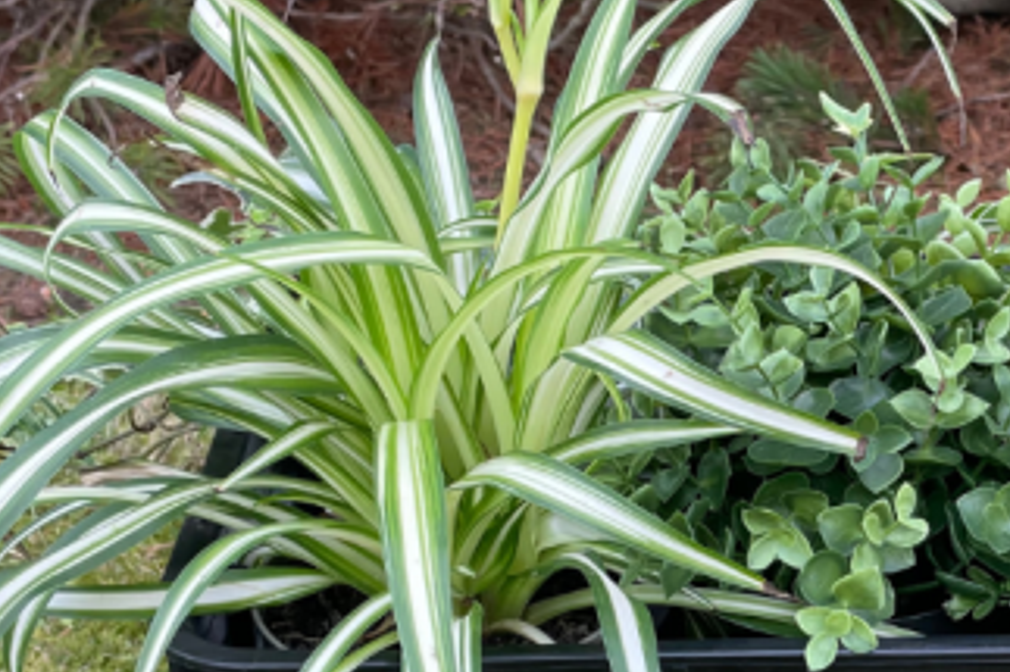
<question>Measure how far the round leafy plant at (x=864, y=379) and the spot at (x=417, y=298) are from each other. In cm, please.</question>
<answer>12.9</answer>
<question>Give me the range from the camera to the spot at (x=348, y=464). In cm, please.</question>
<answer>82.2</answer>
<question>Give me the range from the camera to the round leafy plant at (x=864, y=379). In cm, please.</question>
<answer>82.5</answer>
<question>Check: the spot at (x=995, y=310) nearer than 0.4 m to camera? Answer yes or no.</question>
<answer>no</answer>
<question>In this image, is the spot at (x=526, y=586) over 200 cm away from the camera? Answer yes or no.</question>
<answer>no</answer>
